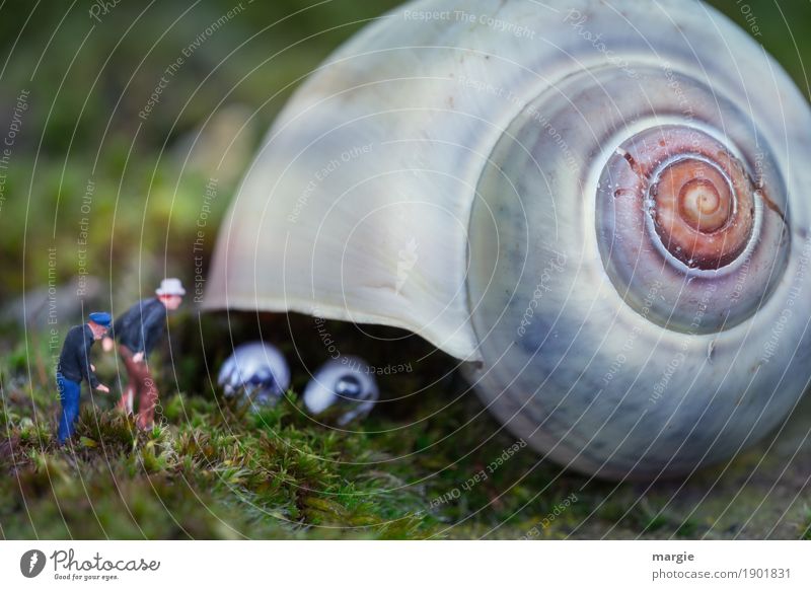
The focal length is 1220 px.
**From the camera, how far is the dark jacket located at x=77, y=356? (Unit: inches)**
5.3 in.

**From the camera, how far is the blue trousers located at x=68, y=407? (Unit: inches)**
5.2 in.

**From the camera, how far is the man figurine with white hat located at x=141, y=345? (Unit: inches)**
5.5 in.

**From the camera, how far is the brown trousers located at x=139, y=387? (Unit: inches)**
5.4 in.

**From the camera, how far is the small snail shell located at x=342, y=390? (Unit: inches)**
5.8 in.

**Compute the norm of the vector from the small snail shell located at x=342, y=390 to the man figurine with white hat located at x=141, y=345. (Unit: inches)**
1.0 in.

